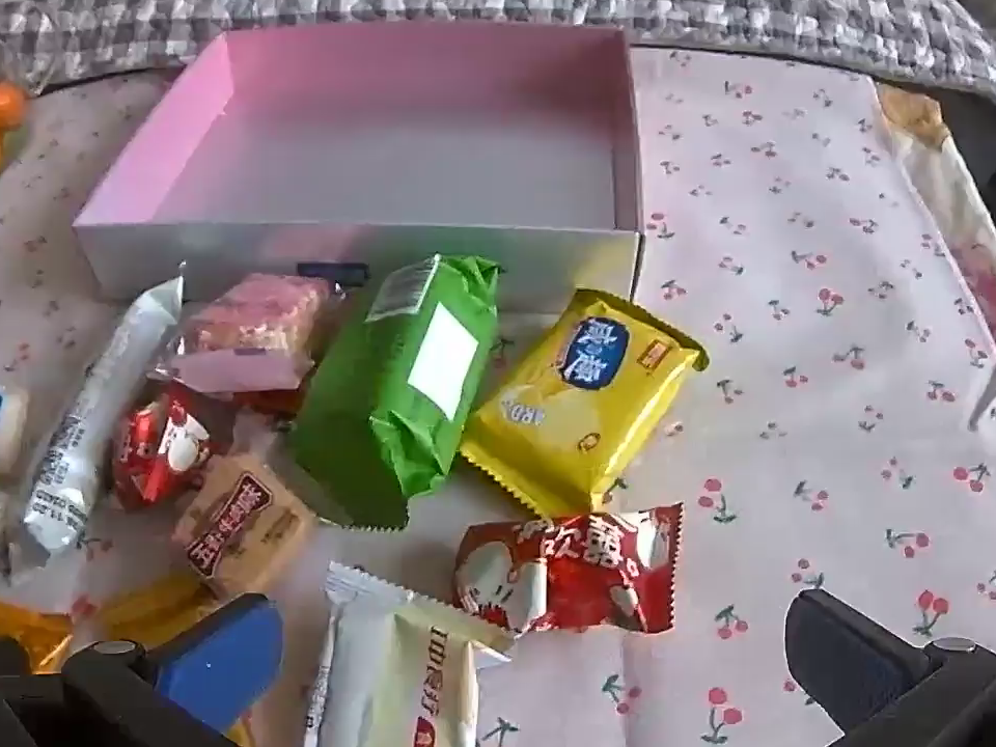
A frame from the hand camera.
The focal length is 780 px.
> Tell me if the green pack at column 392, row 390 is wider than 3 cm. Yes or no?
Yes.
> Camera-to-yellow pack at column 588, row 394 range? I need it in cm. Reply in plain English.
Approximately 26.8 cm.
> What does the red pack at column 572, row 573 measure lengthwise? I need it in cm. Reply in plain English.
6.7 cm end to end.
> Which one's nearer, the green pack at column 392, row 390 or the pink-lined box at column 381, row 146? Reply in plain English.
The green pack is in front.
> Depth to the red pack at column 572, row 573, please. I need it in cm. Reply in plain English.
About 22.5 cm from the camera.
> Tell me how wide the yellow pack at column 588, row 394 is. I need it in cm. Reply in plain English.
5.2 cm, roughly.
> how far the green pack at column 392, row 390 from the yellow pack at column 588, row 394
I need it in cm. Reply in plain English.
About 7.1 cm.
> How much is the distance from the red pack at column 572, row 573 to the pink-lined box at column 381, row 146? I need it in cm. Reply in plain English.
Approximately 27.6 cm.
